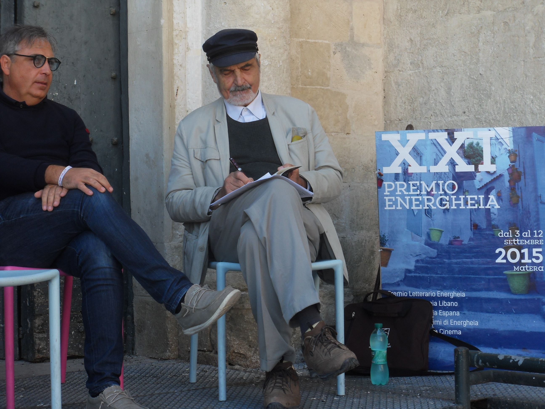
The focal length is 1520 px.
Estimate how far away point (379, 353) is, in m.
5.963
